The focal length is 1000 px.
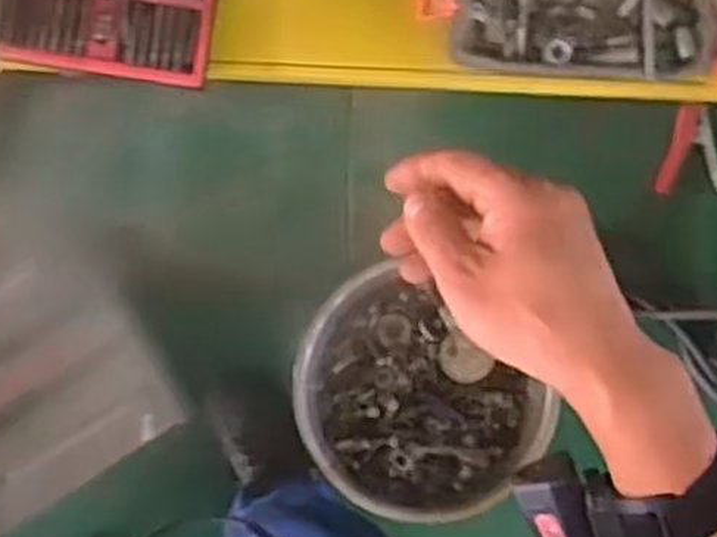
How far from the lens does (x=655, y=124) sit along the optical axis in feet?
4.963

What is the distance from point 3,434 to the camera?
42.95 inches

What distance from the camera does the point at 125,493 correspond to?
1.360 m

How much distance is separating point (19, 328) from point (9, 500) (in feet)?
0.643

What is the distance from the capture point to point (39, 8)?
110.8cm

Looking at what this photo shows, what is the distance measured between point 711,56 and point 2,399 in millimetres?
923

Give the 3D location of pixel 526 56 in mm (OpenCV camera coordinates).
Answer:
(198, -251, 1202)

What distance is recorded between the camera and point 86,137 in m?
1.416

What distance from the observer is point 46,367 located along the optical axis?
111.4 cm

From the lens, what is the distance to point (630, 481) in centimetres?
43.3

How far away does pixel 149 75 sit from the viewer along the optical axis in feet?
3.752

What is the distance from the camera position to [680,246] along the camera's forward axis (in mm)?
1515

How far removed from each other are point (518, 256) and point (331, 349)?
0.943 meters

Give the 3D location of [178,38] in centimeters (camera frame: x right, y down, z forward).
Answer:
(-20.7, -26.3, 114.8)

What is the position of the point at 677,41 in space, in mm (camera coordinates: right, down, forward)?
(382, -271, 1222)

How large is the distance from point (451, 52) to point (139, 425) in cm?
56.8
